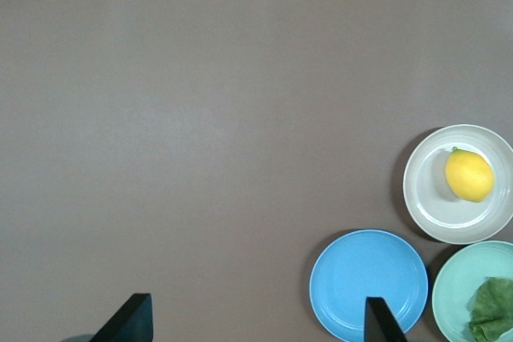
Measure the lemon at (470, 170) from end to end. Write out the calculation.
Actual size: about 7.2 cm
Edge pixels: (463, 198), (475, 153)
Size in pixels = sqrt((475 - 463)^2 + (198 - 153)^2) = 47 px
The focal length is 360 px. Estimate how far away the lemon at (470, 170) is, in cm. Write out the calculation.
Depth = focal length * actual size / size in pixels = 360 * 7.2 / 47 = 55.1 cm
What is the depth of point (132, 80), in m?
0.609
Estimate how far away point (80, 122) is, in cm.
61.3
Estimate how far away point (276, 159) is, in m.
0.614
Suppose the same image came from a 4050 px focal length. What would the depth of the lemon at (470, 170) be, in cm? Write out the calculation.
Depth = focal length * actual size / size in pixels = 4050 * 7.2 / 47 = 620.4 cm
